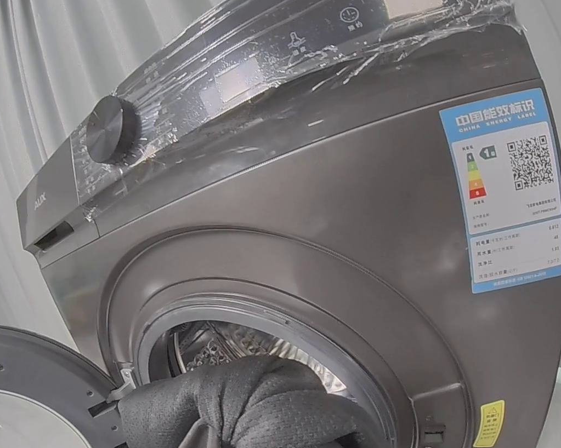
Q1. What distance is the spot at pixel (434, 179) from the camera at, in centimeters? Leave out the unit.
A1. 16.3

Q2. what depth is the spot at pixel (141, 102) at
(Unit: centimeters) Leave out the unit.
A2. 21.4

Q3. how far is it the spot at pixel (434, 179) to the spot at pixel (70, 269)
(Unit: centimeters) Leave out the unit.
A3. 40.0

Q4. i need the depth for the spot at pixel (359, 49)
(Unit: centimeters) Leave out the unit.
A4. 15.0

